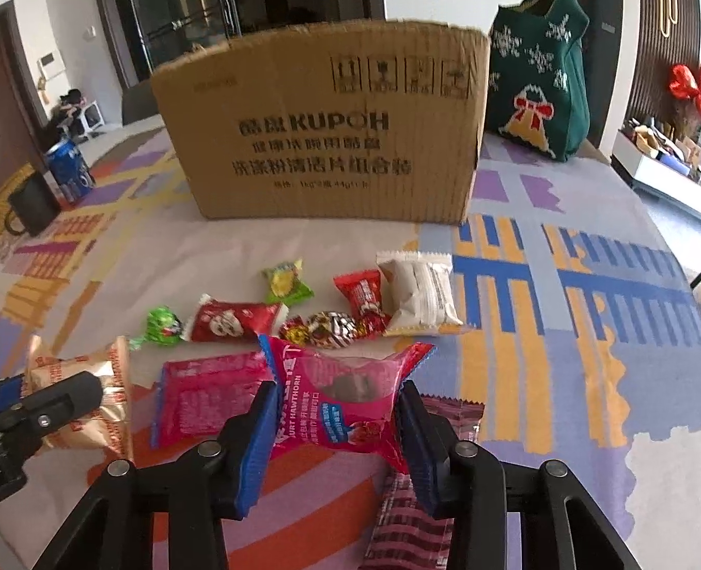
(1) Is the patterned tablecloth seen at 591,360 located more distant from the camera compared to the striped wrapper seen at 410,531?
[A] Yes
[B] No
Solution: A
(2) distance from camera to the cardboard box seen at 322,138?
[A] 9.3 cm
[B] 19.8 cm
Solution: B
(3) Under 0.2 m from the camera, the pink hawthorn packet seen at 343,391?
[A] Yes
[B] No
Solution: A
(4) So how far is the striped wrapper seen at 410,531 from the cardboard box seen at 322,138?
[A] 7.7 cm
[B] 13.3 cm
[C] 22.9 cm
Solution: C
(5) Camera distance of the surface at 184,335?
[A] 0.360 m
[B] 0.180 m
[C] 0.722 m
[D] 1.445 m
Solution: B
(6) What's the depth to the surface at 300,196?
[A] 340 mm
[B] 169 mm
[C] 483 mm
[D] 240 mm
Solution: D
